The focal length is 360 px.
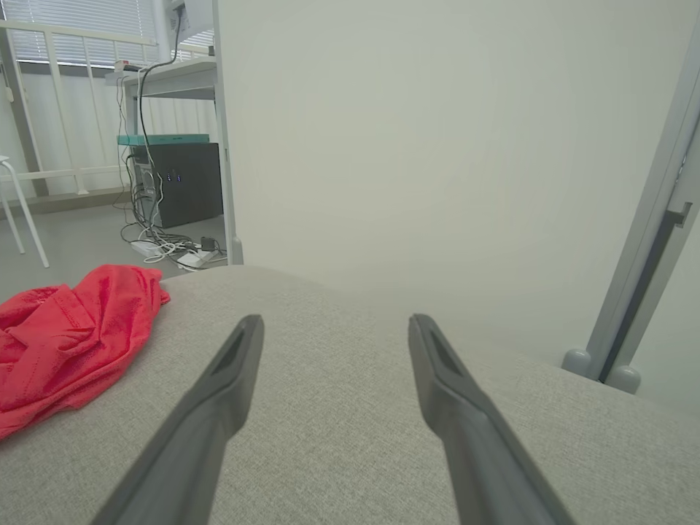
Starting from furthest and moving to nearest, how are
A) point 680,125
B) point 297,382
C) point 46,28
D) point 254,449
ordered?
point 46,28 → point 680,125 → point 297,382 → point 254,449

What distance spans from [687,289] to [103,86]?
352.4 centimetres

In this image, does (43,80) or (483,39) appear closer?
(483,39)

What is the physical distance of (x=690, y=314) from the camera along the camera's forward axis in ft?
1.681

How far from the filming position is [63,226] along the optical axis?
7.404 ft

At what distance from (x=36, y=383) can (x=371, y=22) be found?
2.471 feet

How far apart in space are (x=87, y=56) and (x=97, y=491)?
3.462 meters

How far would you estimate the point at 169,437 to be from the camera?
61 millimetres

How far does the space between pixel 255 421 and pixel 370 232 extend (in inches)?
24.13

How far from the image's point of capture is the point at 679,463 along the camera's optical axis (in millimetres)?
237

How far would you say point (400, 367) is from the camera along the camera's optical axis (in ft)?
1.055

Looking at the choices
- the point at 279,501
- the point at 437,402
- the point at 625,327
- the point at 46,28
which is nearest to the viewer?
the point at 437,402

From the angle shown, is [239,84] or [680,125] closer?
[680,125]

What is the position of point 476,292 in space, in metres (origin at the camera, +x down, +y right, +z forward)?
(0.060, 0.241, 0.701)

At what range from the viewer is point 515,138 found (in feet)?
1.984

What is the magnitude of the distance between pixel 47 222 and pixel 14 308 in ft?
8.856

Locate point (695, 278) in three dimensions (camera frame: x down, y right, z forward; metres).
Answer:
(0.022, 0.472, 0.502)

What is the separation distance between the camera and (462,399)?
7.4cm

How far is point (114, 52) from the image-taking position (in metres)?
2.772

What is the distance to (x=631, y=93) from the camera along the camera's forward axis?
0.505 m

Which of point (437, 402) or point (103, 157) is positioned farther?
point (103, 157)

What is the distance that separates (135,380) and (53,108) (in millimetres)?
3250

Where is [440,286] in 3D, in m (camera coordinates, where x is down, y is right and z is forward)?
(0.050, 0.183, 0.744)
